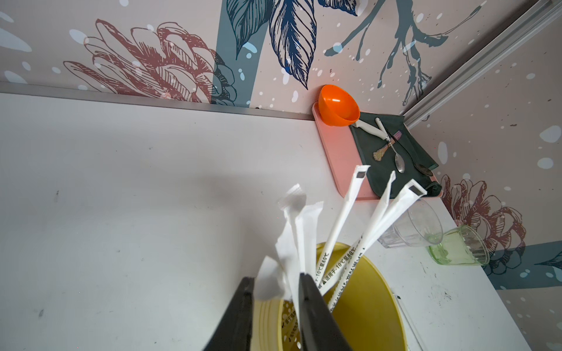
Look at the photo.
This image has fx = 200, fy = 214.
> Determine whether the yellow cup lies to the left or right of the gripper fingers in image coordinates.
right
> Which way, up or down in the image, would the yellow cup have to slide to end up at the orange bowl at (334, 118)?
up
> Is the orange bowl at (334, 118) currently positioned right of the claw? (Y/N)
Y
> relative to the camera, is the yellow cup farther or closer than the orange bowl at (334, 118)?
closer
